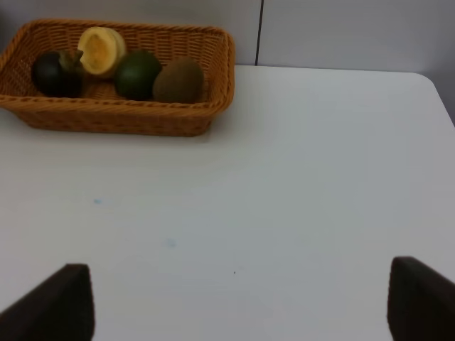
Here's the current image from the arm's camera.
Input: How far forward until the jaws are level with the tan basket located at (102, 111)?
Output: Around 37.3 centimeters forward.
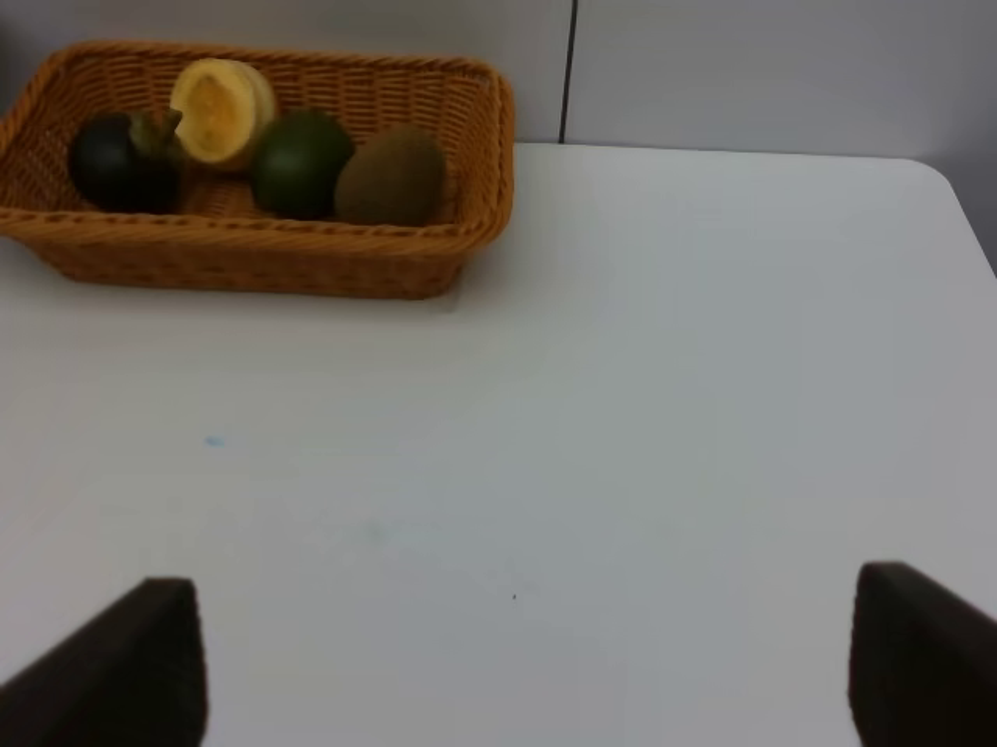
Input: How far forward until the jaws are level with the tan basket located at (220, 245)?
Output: Around 37.3 centimeters forward.
